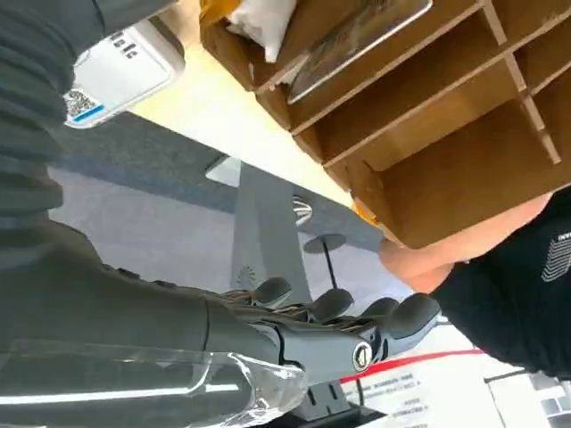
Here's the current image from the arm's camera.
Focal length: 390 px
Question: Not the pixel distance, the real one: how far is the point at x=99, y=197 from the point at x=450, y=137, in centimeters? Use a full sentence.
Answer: In the real scene, the point at x=99, y=197 and the point at x=450, y=137 are separated by 165.9 cm, point to point.

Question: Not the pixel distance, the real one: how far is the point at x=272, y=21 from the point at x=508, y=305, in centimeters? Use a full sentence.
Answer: In the real scene, the point at x=272, y=21 and the point at x=508, y=305 are separated by 70.8 cm, point to point.

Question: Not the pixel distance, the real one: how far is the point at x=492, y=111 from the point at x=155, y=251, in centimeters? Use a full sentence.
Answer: In the real scene, the point at x=492, y=111 and the point at x=155, y=251 are separated by 214.4 cm, point to point.

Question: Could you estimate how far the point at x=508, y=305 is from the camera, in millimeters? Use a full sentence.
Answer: The point at x=508, y=305 appears at a camera distance of 679 mm.

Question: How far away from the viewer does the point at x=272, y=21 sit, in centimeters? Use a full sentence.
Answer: From the lens, the point at x=272, y=21 is about 16.7 cm away.

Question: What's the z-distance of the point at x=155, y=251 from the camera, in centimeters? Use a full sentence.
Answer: The distance between the lens and the point at x=155, y=251 is 218.1 cm.

